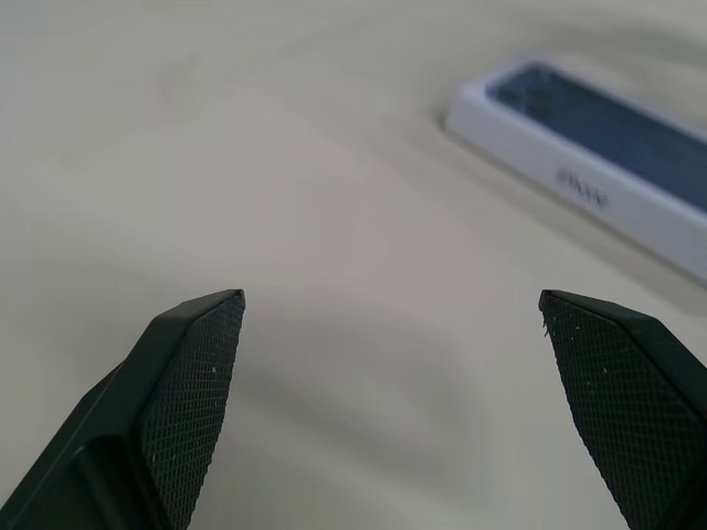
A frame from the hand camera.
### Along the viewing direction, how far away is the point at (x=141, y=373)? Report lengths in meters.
Roughly 0.063 m

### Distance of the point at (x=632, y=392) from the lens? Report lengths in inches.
Roughly 2.7 in

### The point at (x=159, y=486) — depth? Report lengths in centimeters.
Roughly 6.0 cm

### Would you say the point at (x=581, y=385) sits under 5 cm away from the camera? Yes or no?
No

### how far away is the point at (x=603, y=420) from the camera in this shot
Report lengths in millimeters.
Roughly 77 mm

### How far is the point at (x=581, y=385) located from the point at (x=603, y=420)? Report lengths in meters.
Roughly 0.009 m

